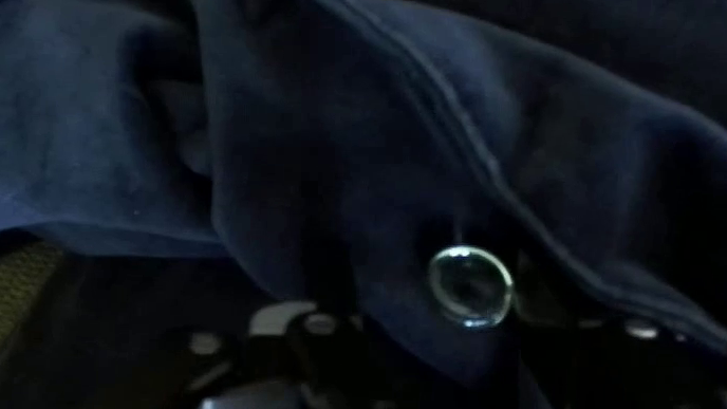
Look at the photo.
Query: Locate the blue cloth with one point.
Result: (284, 132)
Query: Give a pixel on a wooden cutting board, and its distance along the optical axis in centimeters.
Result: I don't see any wooden cutting board in this image.
